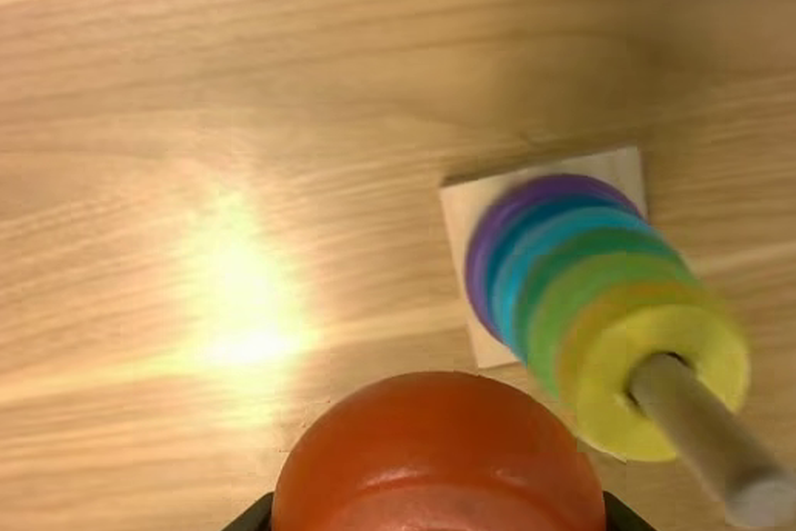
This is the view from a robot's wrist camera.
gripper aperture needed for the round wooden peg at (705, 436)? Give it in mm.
~13 millimeters
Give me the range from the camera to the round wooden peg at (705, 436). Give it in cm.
~11.8 centimeters
